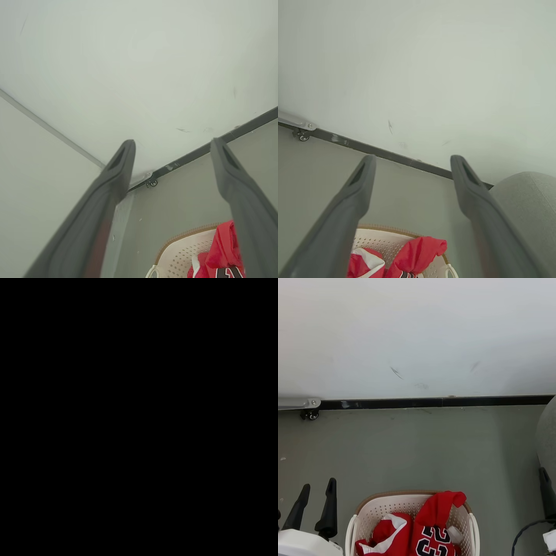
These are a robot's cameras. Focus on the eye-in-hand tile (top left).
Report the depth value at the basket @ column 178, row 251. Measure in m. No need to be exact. The basket @ column 178, row 251 sits about 0.53 metres away.
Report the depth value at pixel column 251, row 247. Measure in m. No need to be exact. Pixel column 251, row 247 sits about 0.06 metres away.
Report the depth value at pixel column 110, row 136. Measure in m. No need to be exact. Pixel column 110, row 136 sits about 0.94 metres away.
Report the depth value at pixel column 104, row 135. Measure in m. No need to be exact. Pixel column 104, row 135 sits about 0.95 metres away.
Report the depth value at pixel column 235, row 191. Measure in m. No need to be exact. Pixel column 235, row 191 sits about 0.08 metres away.
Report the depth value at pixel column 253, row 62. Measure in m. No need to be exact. Pixel column 253, row 62 sits about 0.61 metres away.
